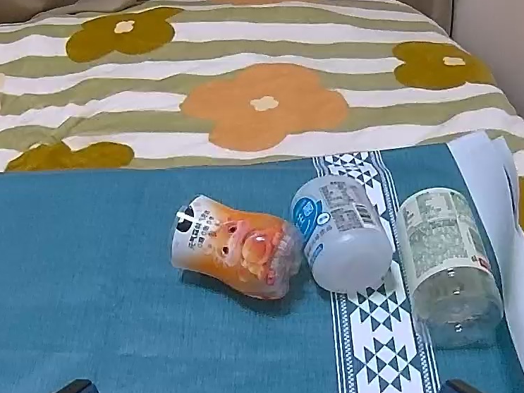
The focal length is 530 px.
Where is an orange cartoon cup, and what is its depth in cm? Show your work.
Pixel: (250, 251)
Opposite edges: (173, 230), (299, 266)
Apparent size = √((299 - 173)² + (266 - 230)²) = 131 px
Physical size ≈ 9.4 cm
Depth = focal length · physical size / apparent size = 530 · 9.4 / 131 = 38.0 cm
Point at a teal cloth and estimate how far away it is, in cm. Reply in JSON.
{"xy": [223, 391], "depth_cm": 34.5}
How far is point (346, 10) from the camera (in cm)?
122.1
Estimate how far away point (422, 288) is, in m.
0.348
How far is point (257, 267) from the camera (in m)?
0.358
